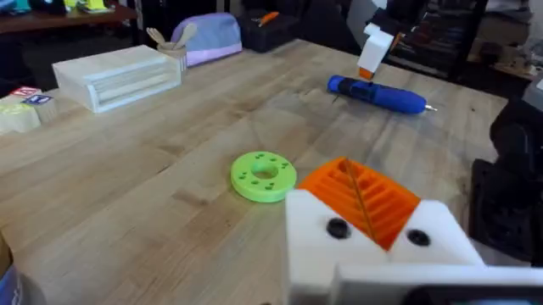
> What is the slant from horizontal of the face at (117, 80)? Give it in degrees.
70
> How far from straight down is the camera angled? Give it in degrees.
54
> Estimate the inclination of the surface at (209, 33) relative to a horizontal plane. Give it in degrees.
74
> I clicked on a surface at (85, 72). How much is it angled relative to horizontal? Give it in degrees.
2
